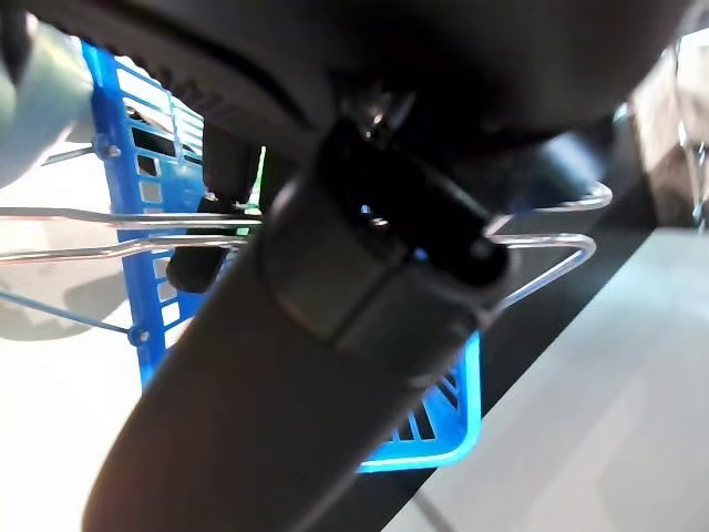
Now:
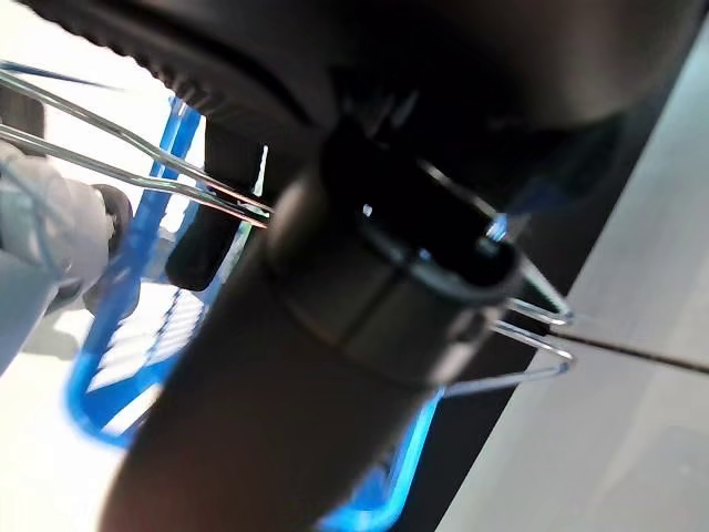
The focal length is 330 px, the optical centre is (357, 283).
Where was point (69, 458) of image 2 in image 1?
out of view
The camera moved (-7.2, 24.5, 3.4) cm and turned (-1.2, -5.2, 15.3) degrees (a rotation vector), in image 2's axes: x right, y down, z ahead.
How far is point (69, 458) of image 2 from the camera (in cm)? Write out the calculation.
In image 1: out of view, so can't triangulate
Depth by eye ≈ 44.7 cm
